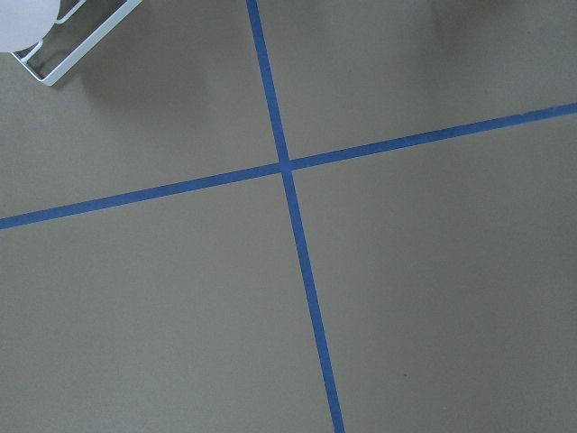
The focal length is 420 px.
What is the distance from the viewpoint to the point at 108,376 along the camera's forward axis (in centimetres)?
39.7

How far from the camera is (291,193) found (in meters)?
0.398

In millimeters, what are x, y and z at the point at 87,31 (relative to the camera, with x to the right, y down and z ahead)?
(-189, -176, 391)

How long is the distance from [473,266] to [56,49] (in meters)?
0.445

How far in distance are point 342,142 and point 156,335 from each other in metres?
0.253

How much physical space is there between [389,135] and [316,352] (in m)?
0.217

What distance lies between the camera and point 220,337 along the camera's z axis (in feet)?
1.305

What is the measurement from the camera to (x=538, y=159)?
0.402 m

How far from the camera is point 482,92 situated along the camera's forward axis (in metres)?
0.400

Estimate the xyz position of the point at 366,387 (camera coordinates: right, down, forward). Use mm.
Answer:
(74, 161, 401)

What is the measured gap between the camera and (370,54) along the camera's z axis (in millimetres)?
399

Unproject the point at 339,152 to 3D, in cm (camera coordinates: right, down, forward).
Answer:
(4.8, -6.4, 39.8)

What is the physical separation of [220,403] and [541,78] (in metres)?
0.437

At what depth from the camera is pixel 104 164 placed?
0.395 metres

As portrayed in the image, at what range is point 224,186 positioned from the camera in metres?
0.397

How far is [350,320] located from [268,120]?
0.675 feet

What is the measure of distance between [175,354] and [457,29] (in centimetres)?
40.9

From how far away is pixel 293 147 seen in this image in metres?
0.398
